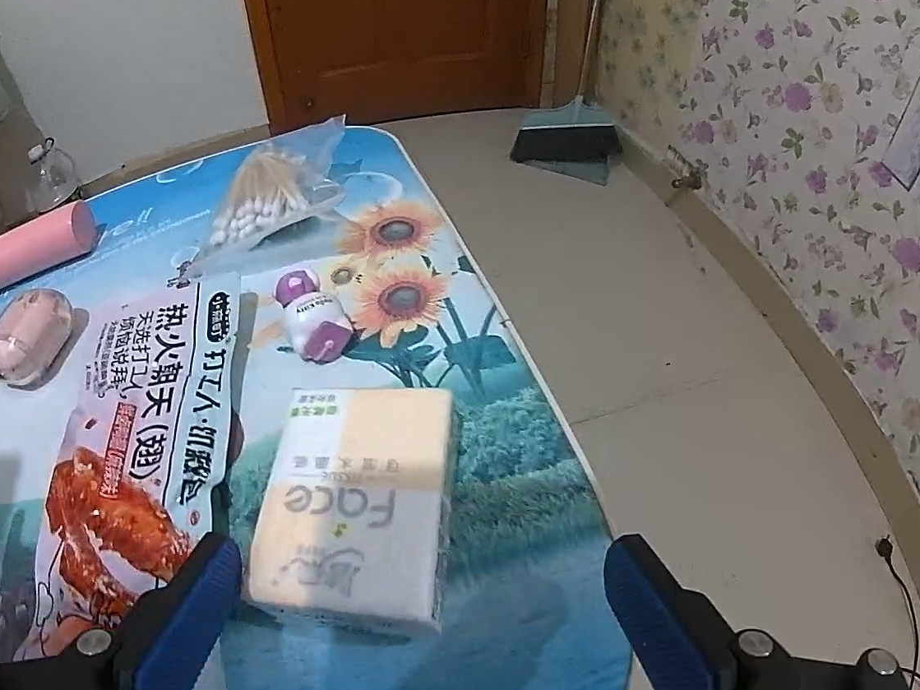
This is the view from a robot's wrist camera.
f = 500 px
Tell me if the small purple toy at <316, 321> would slide into a 1 cm opening without touching the sides. Write 1 for yes and 0 for no. -> 0
How far apart, point to point, are the pink cylinder at <60, 235> and the broom at <576, 131>? In centimetres, please. Just the number. -> 128.6
